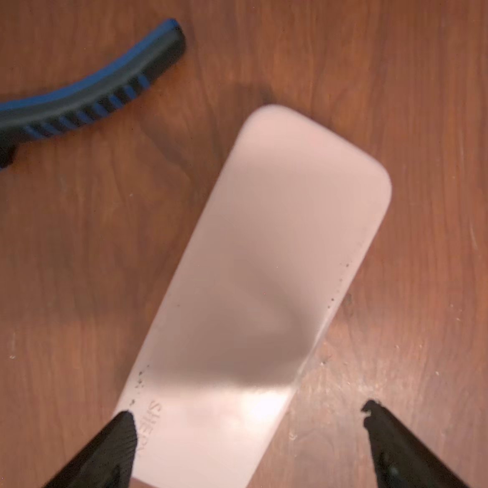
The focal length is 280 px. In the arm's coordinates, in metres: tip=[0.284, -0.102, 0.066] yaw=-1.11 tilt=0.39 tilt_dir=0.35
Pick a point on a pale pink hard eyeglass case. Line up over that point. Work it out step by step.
Pale pink hard eyeglass case: pixel (271, 283)
Going straight down, the gripper lands at: (253, 371)
Error right in the image ≈ 0.008 m
Error up in the image ≈ 0.036 m
Image right, in the arm's axes = (cos(yaw), sin(yaw)) = (cos(-1.11), sin(-1.11)) = (0.445, -0.896)
Image up, in the arm's axes = (-sin(yaw), cos(yaw)) = (0.896, 0.445)
Move = error right · image right + error up · image up = 0.008 · (0.445, -0.896) + 0.036 · (0.896, 0.445) = (0.036, 0.009) m
New position = tip + move = (0.284, -0.102) + (0.036, 0.009) = (0.320, -0.093) m
Distance to move = √(0.036² + 0.009²) = 0.037 m
Already lined up (within 0.02 m)? 0.037 ≥ 0.02, so no
